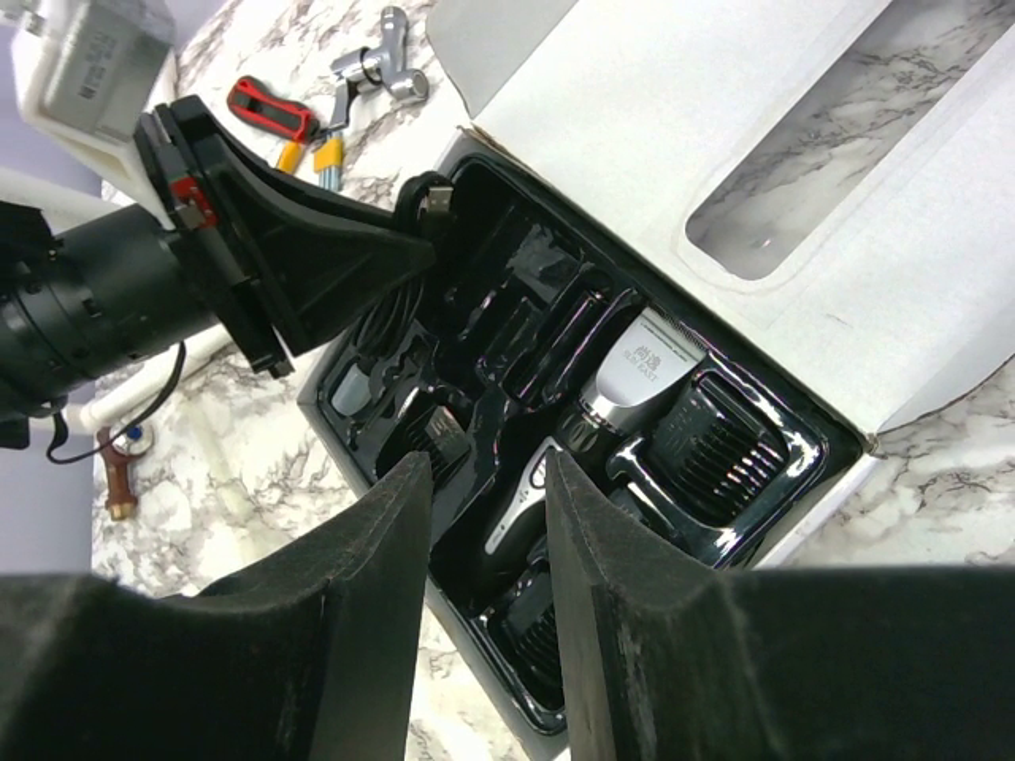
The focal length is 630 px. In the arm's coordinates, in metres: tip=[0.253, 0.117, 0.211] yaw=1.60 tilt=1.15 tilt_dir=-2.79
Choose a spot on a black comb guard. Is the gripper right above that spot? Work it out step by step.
Black comb guard: pixel (723, 452)
Spot straight below the gripper: (695, 476)
Offset right in the image ≈ 0.012 m
Offset up in the image ≈ 0.010 m
Image right, in the arm's axes = (cos(yaw), sin(yaw)) = (cos(1.60), sin(1.60)) = (-0.029, 1.000)
Image up, in the arm's axes = (-sin(yaw), cos(yaw)) = (-1.000, -0.029)
Move = offset right × image right + offset up × image up = 0.012 × (-0.029, 1.000) + 0.010 × (-1.000, -0.029) = (-0.010, 0.012) m
Goal = tip + move = (0.253, 0.117) + (-0.010, 0.012) = (0.243, 0.129) m
Distance to move = √((-0.010)² + 0.012²) = 0.016 m
Lined up (within 0.02 m)? 0.016 < 0.02, so yes
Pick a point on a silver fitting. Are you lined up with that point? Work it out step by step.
Silver fitting: pixel (378, 61)
Spot straight below the gripper: (695, 476)
Offset right in the image ≈ -0.226 m
Offset up in the image ≈ 0.315 m
Image right, in the arm's axes = (cos(yaw), sin(yaw)) = (cos(1.60), sin(1.60)) = (-0.029, 1.000)
Image up, in the arm's axes = (-sin(yaw), cos(yaw)) = (-1.000, -0.029)
Move = offset right × image right + offset up × image up = -0.226 × (-0.029, 1.000) + 0.315 × (-1.000, -0.029) = (-0.308, -0.235) m
Goal = tip + move = (0.253, 0.117) + (-0.308, -0.235) = (-0.055, -0.118) m
Distance to move = √((-0.308)² + (-0.235)²) = 0.387 m
Lined up (within 0.02 m)? 0.387 ≥ 0.02, so no
